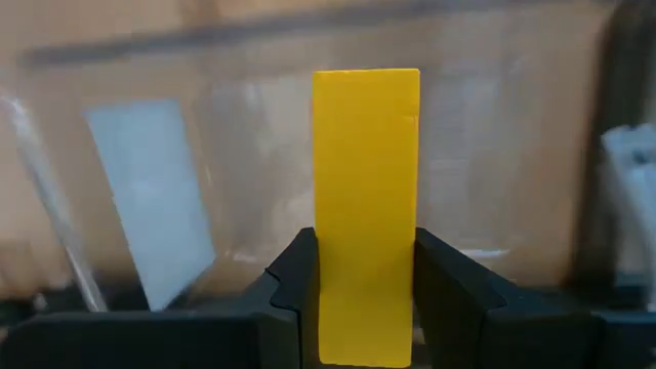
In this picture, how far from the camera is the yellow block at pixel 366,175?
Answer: About 4 in.
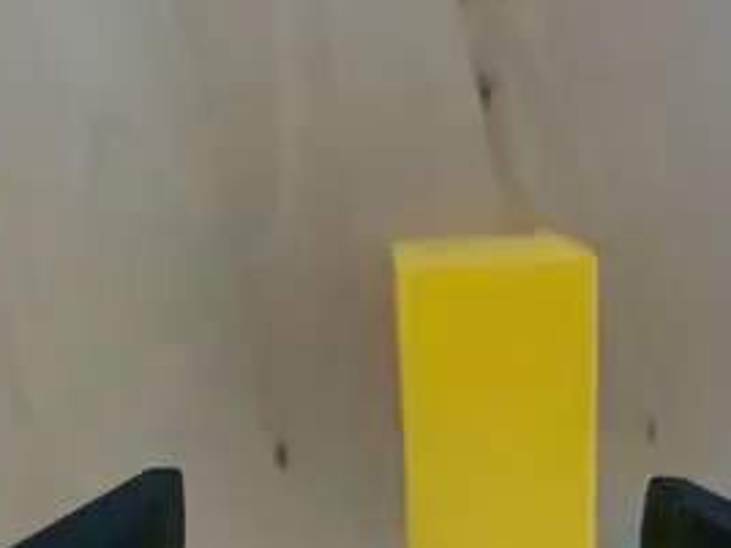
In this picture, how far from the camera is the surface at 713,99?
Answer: About 7 in.
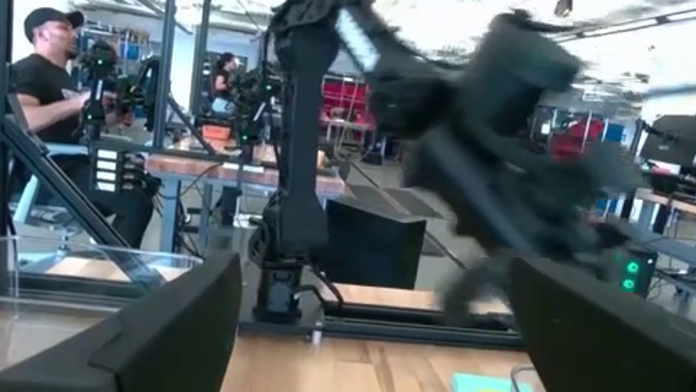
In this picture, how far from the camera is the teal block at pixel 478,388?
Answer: About 22 in.
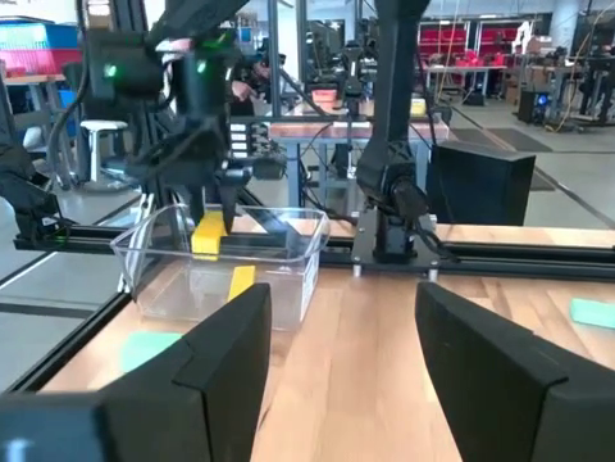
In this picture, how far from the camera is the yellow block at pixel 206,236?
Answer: About 20 in.
